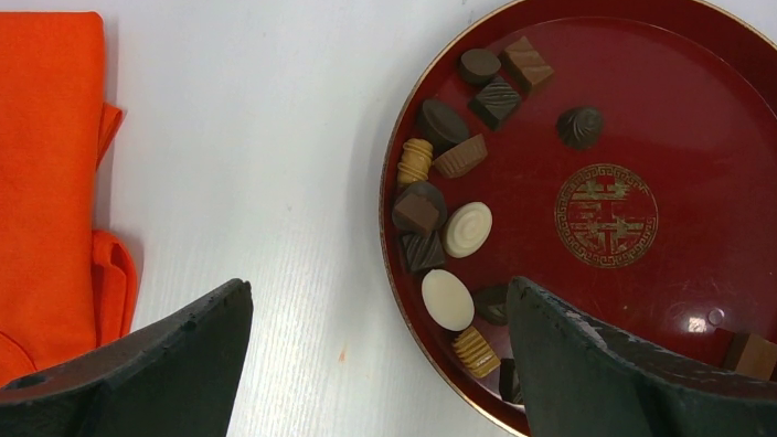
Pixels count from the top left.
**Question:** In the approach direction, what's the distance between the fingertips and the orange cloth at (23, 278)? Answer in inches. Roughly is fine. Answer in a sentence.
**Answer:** Depth-wise, along the approach, the orange cloth at (23, 278) lies in front of the fingers by 3 in.

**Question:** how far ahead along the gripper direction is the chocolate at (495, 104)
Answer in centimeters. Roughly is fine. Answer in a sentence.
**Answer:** Along the tool axis, the chocolate at (495, 104) sits beyond the tool tip by 18 cm.

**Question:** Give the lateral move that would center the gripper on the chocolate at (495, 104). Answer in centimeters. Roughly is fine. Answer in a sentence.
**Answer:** Measured sideways from the fingers, the position of the chocolate at (495, 104) is 8 cm right.

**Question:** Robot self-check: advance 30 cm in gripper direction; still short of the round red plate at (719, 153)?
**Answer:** nope

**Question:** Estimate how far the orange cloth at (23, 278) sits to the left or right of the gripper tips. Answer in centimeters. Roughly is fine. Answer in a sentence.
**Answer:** Measured sideways from the fingers, the position of the orange cloth at (23, 278) is 22 cm left.

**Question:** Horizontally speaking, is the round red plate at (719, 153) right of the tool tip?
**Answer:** yep

